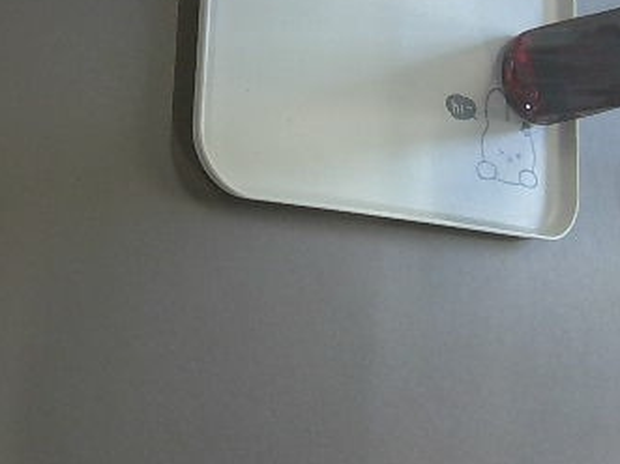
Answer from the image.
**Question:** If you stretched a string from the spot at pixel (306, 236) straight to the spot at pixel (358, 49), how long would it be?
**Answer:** 4.6 inches

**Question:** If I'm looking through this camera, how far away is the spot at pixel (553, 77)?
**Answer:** 22.3 inches

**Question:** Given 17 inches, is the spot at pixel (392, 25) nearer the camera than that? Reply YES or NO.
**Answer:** NO

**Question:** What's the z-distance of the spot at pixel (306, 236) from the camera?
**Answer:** 18.8 inches

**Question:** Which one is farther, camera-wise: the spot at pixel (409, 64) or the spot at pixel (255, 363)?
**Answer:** The spot at pixel (409, 64)

